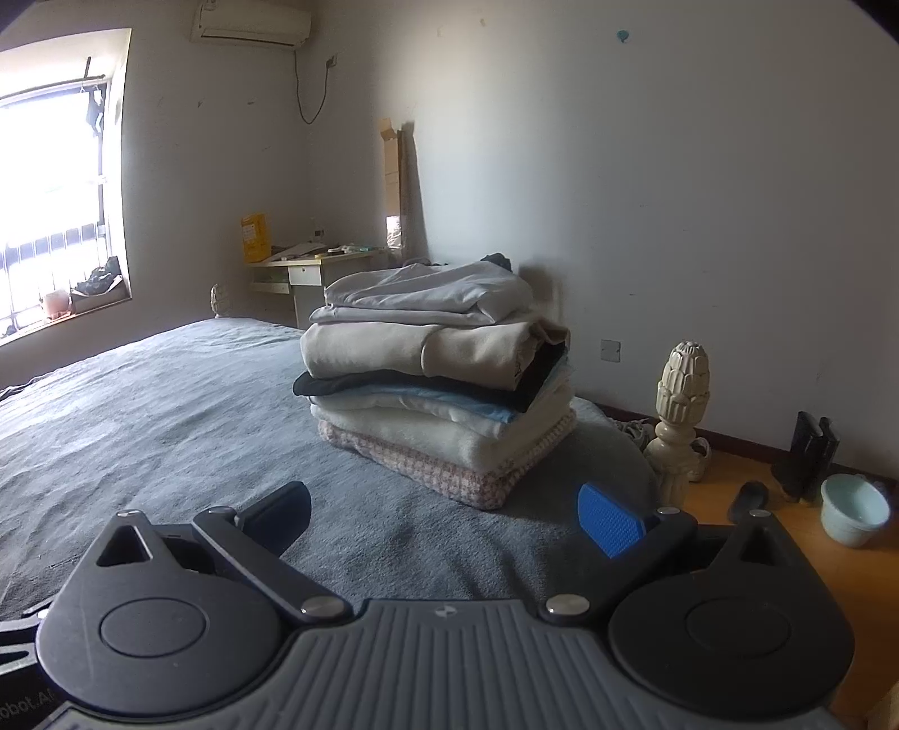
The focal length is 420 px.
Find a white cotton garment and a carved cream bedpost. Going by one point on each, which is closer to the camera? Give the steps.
White cotton garment: pixel (478, 292), depth: about 38.8 cm
Carved cream bedpost: pixel (681, 396), depth: about 52.6 cm
Comparison: 38.8 < 52.6
Answer: white cotton garment
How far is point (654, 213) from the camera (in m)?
1.264
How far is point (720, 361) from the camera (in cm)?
128.8
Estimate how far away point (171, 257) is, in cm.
185.1
